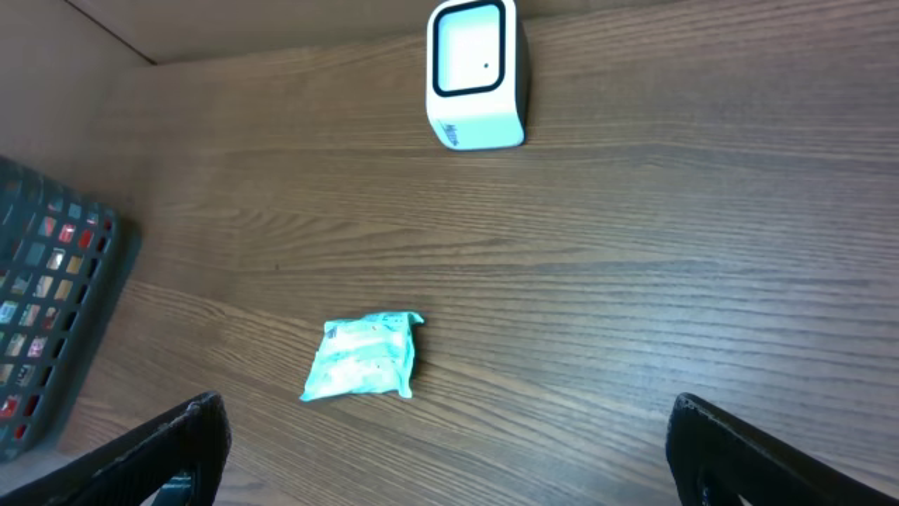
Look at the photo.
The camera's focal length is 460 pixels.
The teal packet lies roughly 33.8 centimetres from the fingertips.
